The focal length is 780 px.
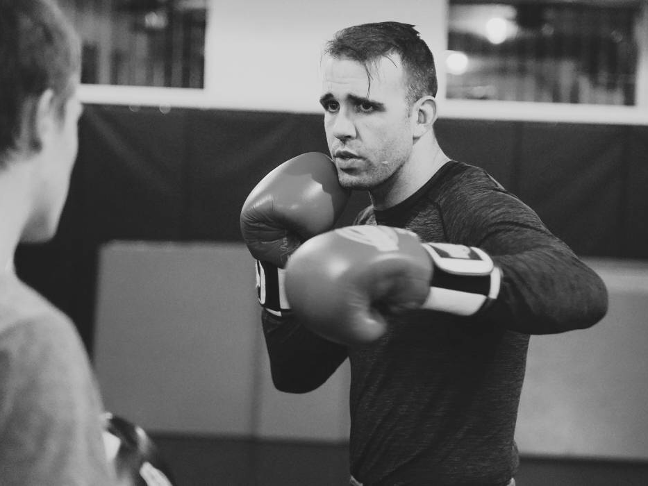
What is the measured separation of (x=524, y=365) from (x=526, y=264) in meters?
0.41

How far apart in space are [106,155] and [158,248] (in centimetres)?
62

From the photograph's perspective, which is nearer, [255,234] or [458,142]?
[255,234]

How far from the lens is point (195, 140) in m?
4.34

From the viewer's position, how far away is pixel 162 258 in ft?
13.9

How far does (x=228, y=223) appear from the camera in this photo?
4355 mm

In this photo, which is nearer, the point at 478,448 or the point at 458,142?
the point at 478,448

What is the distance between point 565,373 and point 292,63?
2381 millimetres

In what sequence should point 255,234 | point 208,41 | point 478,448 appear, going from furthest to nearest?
point 208,41, point 255,234, point 478,448

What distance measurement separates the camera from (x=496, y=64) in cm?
476

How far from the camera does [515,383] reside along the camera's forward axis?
1.38 meters

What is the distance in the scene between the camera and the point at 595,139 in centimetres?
419

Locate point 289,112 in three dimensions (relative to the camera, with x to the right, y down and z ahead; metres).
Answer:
(-0.19, -0.70, 4.24)

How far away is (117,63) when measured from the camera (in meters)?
4.87

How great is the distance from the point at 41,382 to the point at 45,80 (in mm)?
265

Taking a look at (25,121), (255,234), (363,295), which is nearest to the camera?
(25,121)

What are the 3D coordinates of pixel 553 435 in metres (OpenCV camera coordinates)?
(1.16, 0.98, 3.93)

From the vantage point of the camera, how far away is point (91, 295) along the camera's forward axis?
176 inches

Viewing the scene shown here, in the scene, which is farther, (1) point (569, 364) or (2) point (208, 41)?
(2) point (208, 41)

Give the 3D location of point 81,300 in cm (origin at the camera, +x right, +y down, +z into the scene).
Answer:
(-137, 33, 447)

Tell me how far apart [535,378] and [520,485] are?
573mm

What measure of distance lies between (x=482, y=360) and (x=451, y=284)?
0.34 m

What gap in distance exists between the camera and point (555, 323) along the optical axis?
1.05m
